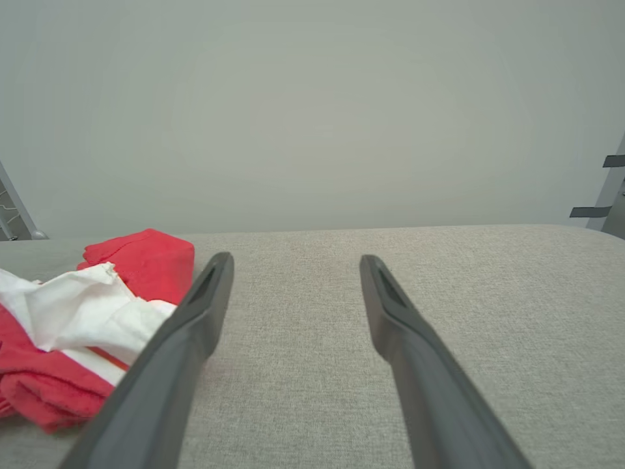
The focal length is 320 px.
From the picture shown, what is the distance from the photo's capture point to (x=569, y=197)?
0.57 meters

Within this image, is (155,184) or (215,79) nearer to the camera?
(215,79)

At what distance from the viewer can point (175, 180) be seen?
24.14 inches

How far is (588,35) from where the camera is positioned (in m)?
0.45

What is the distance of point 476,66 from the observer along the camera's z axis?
1.570 feet

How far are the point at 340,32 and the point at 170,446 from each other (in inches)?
20.95

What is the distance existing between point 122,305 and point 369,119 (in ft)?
1.50

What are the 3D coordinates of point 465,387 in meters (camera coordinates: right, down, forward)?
(0.030, 0.030, 0.065)

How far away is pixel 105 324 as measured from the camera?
185mm

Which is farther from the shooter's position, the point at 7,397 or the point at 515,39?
the point at 515,39

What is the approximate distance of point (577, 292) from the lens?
293mm

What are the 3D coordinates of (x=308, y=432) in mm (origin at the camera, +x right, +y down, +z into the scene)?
(-3, 117, 188)

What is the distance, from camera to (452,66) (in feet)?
1.58

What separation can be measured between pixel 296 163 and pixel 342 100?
0.428 feet

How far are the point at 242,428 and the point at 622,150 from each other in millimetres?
671

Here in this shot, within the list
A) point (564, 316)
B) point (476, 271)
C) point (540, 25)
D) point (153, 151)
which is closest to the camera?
point (564, 316)

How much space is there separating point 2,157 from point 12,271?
1.525 feet

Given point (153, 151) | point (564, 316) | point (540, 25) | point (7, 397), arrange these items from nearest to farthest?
point (7, 397) < point (564, 316) < point (540, 25) < point (153, 151)

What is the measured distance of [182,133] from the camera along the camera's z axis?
562 millimetres

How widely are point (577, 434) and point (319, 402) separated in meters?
0.15

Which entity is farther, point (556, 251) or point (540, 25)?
point (540, 25)

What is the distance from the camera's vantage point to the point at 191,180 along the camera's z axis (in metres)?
0.61

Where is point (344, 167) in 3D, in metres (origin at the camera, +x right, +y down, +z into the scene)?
(0.056, -0.118, 0.571)
